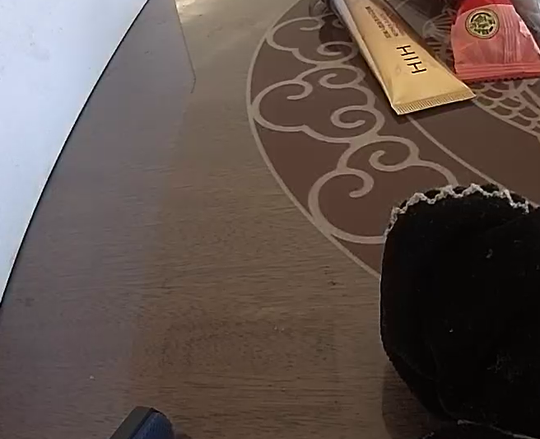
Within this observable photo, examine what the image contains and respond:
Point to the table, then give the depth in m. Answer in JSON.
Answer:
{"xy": [230, 291], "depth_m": 0.154}

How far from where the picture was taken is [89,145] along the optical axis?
22.1cm

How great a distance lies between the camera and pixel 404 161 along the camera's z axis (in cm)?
17.8

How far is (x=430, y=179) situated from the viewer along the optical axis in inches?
6.68

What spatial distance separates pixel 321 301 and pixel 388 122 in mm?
84

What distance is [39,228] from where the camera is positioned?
19.1cm

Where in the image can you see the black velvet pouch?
(509, 325)

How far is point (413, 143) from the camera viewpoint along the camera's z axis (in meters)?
0.183

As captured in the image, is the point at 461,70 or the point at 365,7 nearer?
the point at 461,70

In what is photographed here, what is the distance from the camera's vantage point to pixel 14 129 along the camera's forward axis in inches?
7.24

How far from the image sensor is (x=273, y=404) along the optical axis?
12.8 centimetres

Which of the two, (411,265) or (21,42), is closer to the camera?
(411,265)

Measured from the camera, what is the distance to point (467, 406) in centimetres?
8.6

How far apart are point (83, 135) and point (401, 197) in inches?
5.91

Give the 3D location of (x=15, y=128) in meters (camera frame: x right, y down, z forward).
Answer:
(-0.104, -0.038, 0.184)

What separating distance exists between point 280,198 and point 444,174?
0.058 meters

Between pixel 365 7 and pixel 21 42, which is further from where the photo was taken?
pixel 365 7

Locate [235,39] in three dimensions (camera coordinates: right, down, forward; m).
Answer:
(-0.021, -0.096, 0.261)
